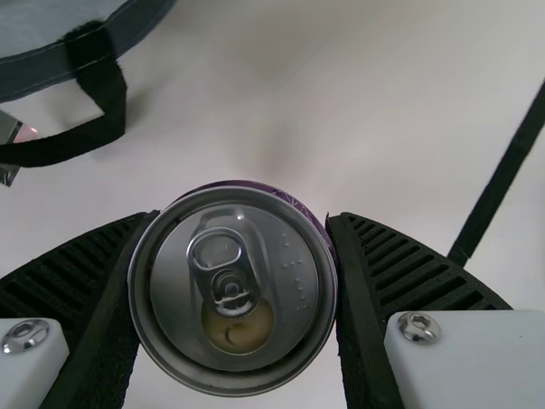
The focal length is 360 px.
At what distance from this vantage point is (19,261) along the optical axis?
0.327 meters

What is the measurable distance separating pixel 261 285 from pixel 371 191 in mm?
242

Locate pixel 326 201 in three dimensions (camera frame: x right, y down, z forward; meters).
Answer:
(0.048, -0.003, 0.316)

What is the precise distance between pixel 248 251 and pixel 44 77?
17.6 cm

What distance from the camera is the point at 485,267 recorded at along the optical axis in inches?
12.34

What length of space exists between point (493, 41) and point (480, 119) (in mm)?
70

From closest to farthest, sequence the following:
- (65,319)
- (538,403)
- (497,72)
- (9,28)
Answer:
(538,403) < (65,319) < (9,28) < (497,72)

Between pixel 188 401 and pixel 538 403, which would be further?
pixel 188 401

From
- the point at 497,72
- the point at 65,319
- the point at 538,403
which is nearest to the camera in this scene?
the point at 538,403

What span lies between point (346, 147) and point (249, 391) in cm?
25.4

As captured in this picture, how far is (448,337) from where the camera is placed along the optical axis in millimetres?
63

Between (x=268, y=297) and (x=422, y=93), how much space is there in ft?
0.931

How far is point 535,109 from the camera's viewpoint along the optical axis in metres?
0.309

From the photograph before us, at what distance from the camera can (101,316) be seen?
7.6 centimetres

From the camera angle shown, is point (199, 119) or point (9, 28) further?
point (199, 119)

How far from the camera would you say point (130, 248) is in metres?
0.098

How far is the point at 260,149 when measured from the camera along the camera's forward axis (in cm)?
31.7

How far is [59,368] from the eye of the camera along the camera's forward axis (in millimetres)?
64

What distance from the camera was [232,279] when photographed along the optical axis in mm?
89

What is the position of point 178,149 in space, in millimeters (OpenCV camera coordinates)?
(-85, -49, 319)

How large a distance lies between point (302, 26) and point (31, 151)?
266 millimetres

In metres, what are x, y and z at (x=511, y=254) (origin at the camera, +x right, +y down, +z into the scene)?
(0.210, 0.044, 0.313)
